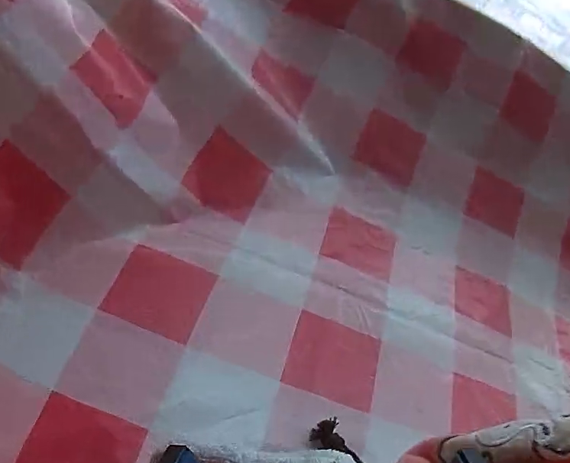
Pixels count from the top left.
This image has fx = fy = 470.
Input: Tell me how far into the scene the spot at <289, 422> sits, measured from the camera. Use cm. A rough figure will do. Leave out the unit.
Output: 24
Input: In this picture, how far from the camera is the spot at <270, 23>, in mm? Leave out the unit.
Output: 402
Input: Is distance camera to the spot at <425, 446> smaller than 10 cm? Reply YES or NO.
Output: NO.
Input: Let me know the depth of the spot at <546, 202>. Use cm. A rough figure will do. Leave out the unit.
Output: 42
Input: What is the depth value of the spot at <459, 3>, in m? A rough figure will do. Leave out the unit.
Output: 0.41
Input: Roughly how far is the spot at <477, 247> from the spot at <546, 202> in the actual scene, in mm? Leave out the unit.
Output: 103
